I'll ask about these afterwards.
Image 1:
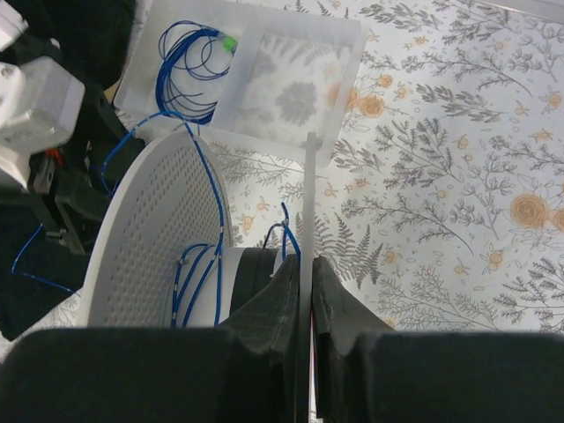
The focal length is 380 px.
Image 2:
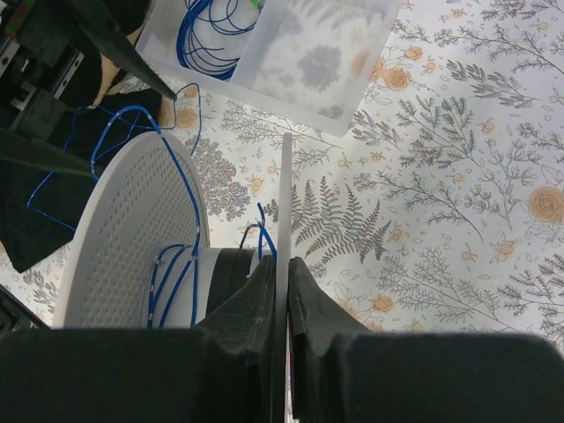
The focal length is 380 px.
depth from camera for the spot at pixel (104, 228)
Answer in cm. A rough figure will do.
The spot at pixel (104, 228) has a depth from the camera of 13cm.
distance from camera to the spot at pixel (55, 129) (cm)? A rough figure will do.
The spot at pixel (55, 129) has a depth from the camera of 53cm.
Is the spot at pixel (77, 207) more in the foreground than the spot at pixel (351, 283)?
no
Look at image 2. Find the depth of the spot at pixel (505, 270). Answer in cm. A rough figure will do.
In camera coordinates, the spot at pixel (505, 270) has a depth of 41cm.
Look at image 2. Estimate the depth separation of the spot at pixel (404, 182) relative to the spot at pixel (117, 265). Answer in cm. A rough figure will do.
Depth-wise, the spot at pixel (404, 182) exceeds the spot at pixel (117, 265) by 31cm.
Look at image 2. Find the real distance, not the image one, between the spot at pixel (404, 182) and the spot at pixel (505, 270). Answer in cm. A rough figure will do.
The Euclidean distance from the spot at pixel (404, 182) to the spot at pixel (505, 270) measures 15cm.
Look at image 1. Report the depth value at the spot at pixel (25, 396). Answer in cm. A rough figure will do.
The spot at pixel (25, 396) appears at a camera distance of 3cm.
